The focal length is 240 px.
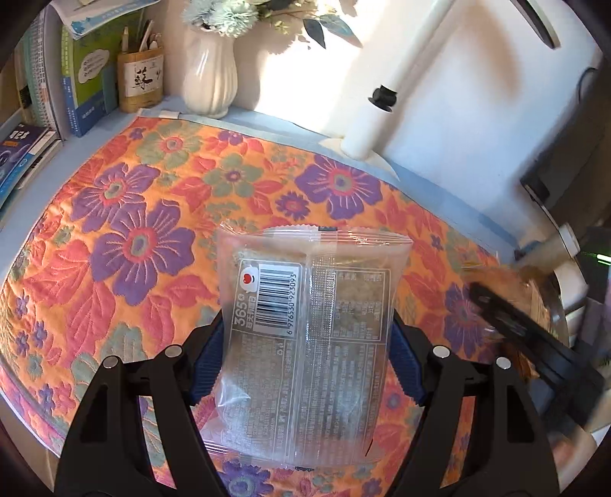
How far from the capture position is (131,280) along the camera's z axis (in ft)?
0.57

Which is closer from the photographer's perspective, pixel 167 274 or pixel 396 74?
pixel 167 274

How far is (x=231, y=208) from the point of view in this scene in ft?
0.82

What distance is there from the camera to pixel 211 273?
206mm

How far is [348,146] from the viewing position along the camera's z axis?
1.162ft

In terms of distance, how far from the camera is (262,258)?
0.317ft

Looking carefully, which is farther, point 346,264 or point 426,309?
point 426,309

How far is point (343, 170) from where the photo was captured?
318 mm

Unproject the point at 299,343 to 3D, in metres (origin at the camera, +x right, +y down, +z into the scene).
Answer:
(-0.002, 0.039, 0.087)

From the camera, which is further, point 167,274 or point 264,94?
point 264,94

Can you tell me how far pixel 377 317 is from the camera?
9.0 cm

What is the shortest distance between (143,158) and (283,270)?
0.29 metres

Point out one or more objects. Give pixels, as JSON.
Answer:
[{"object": "clear snack packet", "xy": [306, 329]}]

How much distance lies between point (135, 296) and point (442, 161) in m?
0.55

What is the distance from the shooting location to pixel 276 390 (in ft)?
0.27

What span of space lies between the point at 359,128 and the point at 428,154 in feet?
0.62

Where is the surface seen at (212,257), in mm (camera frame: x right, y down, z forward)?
(-90, 12, 215)

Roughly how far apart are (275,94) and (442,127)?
0.32 m
